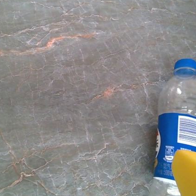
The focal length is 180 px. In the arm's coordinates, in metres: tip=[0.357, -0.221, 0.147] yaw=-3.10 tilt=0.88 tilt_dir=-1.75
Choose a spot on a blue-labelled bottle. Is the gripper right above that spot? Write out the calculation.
Blue-labelled bottle: pixel (183, 128)
Spot straight below the gripper: (54, 163)
Error right in the picture ≈ 0.143 m
Error up in the picture ≈ 0.037 m
Picture right, in the arm's axes = (cos(yaw), sin(yaw)) = (cos(-3.10), sin(-3.10)) = (-0.999, -0.042)
Picture up, in the arm's axes = (-sin(yaw), cos(yaw)) = (0.042, -0.999)
Move = error right × picture right + error up × picture up = 0.143 × (-0.999, -0.042) + 0.037 × (0.042, -0.999) = (-0.141, -0.043) m
New position = tip + move = (0.357, -0.221) + (-0.141, -0.043) = (0.216, -0.264) m
Distance to move = √((-0.141)² + (-0.043)²) = 0.147 m
Lined up (within 0.02 m)? 0.147 ≥ 0.02, so no
